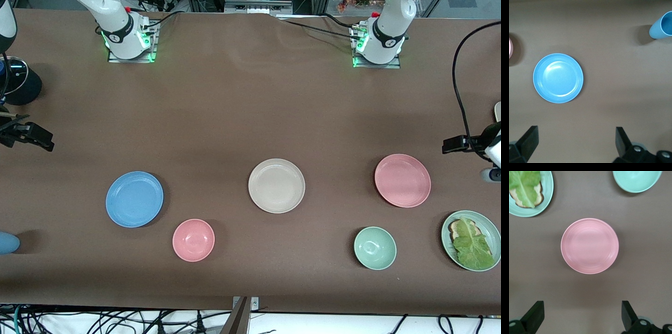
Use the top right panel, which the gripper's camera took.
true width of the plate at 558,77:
201 mm
